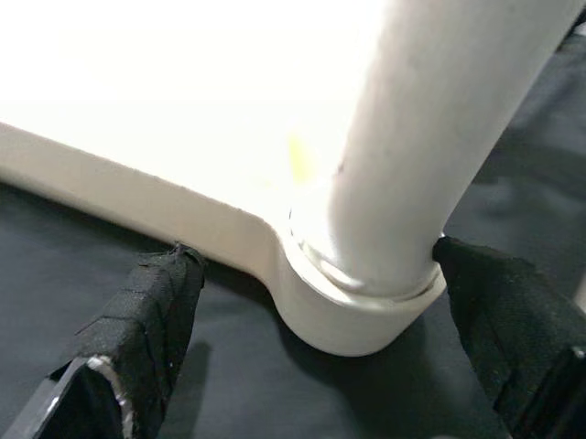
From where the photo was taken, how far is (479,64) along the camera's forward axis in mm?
64

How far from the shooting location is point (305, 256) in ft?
0.329

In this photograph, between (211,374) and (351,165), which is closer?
(351,165)

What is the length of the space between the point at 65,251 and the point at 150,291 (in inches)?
4.27

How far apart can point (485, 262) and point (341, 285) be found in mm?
34

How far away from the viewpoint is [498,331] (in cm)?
7.4

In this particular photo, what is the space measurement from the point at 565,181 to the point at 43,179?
0.278 meters

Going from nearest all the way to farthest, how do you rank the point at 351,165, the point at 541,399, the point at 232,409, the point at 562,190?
1. the point at 541,399
2. the point at 351,165
3. the point at 232,409
4. the point at 562,190

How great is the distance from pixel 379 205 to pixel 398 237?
0.011 meters

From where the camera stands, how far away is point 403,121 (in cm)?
7.1

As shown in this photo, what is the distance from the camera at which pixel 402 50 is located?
66mm

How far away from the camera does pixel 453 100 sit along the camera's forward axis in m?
0.067

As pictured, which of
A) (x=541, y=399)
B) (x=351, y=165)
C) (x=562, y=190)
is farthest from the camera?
(x=562, y=190)

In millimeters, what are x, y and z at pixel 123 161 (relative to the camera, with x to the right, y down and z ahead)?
(-56, -19, 120)

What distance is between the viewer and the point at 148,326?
6.8 cm

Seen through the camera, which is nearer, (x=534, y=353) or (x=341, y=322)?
(x=534, y=353)

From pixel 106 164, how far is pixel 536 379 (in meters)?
0.127

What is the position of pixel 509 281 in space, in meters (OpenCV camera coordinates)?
(0.042, 0.012, 0.073)

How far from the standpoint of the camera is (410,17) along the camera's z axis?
0.066 m

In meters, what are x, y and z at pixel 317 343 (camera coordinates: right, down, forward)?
(0.007, 0.040, 0.123)

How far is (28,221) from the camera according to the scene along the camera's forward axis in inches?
6.45

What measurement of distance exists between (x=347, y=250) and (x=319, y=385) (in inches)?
2.48

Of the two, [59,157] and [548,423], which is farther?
[59,157]
